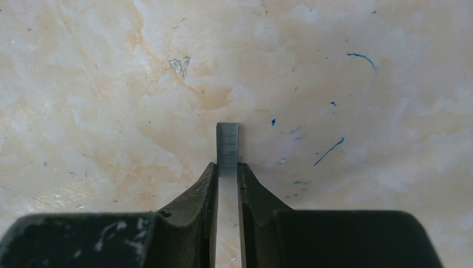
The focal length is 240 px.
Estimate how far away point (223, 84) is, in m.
0.136
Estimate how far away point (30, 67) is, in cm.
13.7
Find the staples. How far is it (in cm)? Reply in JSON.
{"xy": [227, 146], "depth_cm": 14.7}
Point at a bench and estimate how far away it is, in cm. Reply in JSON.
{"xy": [362, 84], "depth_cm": 13.3}
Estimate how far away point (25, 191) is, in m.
0.163
